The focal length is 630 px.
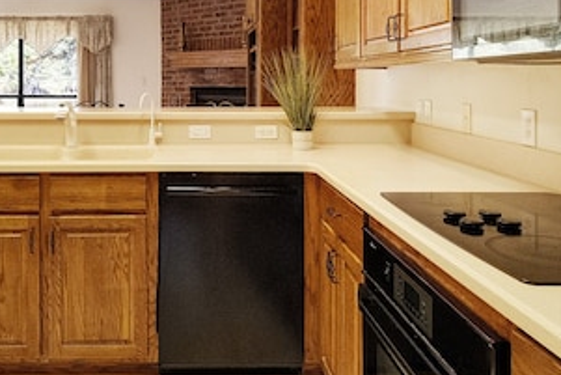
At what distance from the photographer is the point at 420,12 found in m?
2.05

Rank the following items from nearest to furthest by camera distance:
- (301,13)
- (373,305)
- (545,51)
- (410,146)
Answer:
1. (545,51)
2. (373,305)
3. (410,146)
4. (301,13)

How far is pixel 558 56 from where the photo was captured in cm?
137

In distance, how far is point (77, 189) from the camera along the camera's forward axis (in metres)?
2.35

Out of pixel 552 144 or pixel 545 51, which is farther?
pixel 552 144

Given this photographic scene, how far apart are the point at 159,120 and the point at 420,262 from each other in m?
1.84

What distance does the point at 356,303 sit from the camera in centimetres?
193

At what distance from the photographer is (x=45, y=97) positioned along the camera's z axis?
27.0 feet

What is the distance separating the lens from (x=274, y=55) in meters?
4.83

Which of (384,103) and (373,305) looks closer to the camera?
(373,305)

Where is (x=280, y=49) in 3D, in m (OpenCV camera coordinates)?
(-0.01, -1.08, 4.89)

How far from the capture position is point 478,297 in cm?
117

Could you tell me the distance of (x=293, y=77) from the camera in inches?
111

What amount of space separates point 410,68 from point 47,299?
6.37ft

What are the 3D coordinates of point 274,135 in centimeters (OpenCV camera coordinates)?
(-3, -26, 305)

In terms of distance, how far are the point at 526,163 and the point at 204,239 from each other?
1139 millimetres

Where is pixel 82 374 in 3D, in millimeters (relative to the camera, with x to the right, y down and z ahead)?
(-791, 740, 2505)

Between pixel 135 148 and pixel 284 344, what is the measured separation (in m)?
1.14

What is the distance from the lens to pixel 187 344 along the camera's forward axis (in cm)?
248

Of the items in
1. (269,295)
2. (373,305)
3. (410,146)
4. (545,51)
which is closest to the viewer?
(545,51)

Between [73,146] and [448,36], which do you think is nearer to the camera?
[448,36]

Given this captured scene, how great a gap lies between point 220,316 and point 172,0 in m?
6.05

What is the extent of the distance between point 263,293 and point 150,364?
54 centimetres
